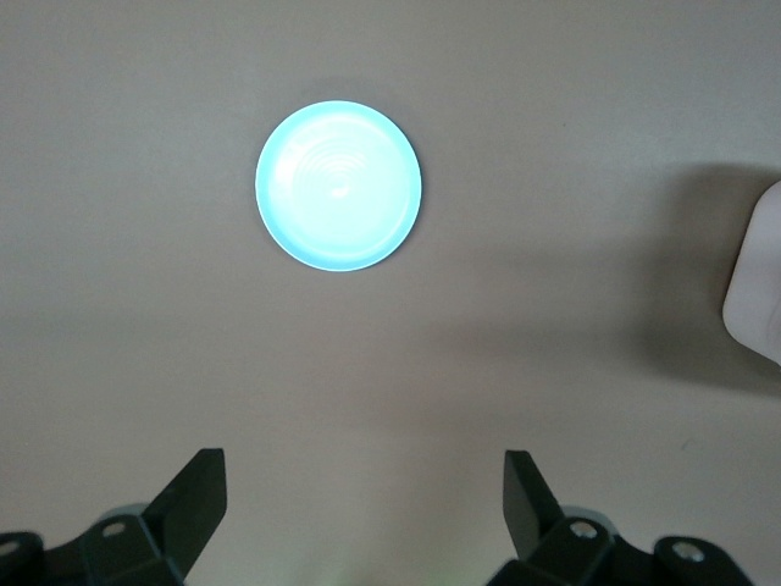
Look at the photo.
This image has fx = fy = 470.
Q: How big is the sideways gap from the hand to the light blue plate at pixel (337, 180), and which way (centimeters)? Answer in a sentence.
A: The side-to-side move that centers the gripper on the light blue plate at pixel (337, 180) is 5.5 centimeters to the left.
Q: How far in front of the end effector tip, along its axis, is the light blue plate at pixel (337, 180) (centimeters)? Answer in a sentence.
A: Looking down the gripper's axis, the fingertips are behind the light blue plate at pixel (337, 180) by 39.2 centimeters.
